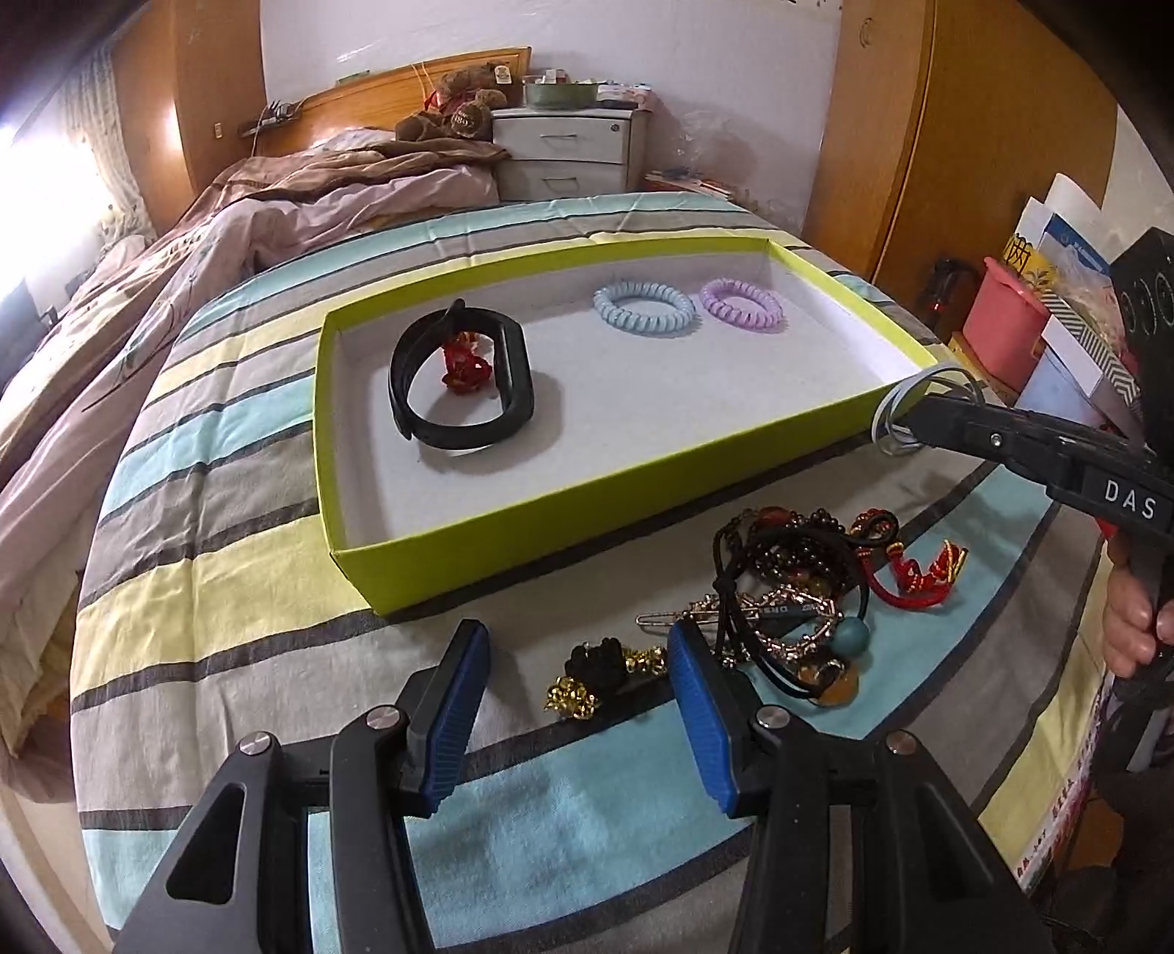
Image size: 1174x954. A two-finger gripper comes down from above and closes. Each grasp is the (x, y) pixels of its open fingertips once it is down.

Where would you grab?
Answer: [[375, 410], [555, 370]]

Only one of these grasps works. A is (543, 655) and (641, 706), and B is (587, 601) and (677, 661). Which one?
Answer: A

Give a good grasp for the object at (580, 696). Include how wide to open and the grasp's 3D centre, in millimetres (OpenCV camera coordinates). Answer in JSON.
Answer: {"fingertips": [[533, 646], [651, 718]], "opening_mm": 38, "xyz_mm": [2, 45, 115]}

